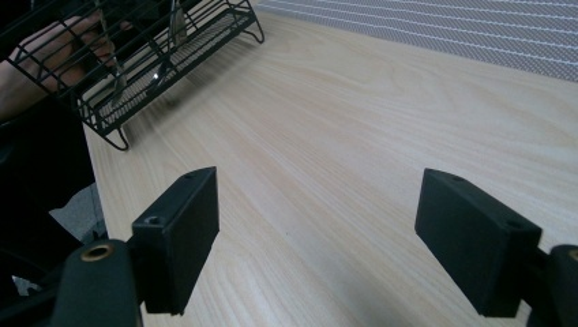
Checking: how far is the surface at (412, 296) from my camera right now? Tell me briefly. Around 0.131 m.
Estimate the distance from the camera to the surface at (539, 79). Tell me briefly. Maybe 0.169 m.
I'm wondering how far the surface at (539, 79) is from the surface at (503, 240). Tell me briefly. Just about 0.157 m.
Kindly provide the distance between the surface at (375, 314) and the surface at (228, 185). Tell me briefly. The distance is about 0.132 m.
